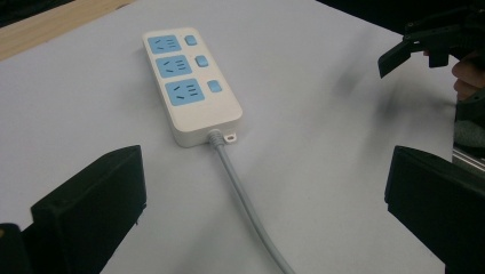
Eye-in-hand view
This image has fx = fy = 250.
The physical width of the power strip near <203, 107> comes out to 7.1 cm.
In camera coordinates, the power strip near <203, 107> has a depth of 24.9 cm.
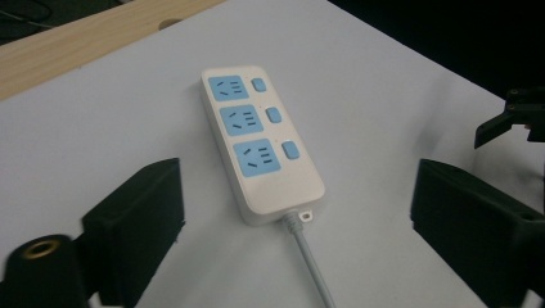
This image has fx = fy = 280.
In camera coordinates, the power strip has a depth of 23.0 cm.
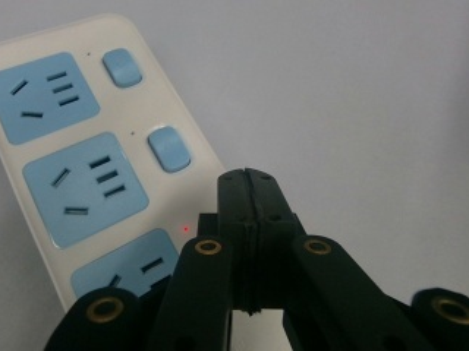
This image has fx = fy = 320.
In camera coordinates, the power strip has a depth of 11.7 cm.
